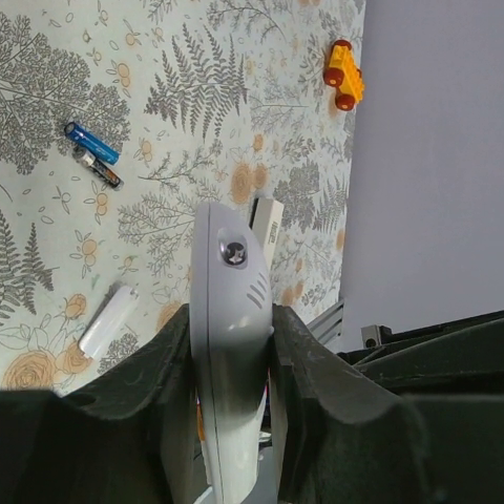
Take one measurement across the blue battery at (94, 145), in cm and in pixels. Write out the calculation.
Physical span ≈ 4.2 cm
Endpoints: (65, 126), (117, 160)
Apparent span = √((117 - 65)² + (160 - 126)²) = 62 px
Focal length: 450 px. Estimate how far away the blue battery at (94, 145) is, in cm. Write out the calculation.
Depth = focal length · physical span / apparent span = 450 · 4.2 / 62 = 30.5 cm
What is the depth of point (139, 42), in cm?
34.1
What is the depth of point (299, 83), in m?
0.582
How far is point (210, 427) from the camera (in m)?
0.127
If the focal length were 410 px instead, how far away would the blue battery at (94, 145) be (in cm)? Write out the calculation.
Depth = focal length · physical span / apparent span = 410 · 4.2 / 62 = 27.8 cm
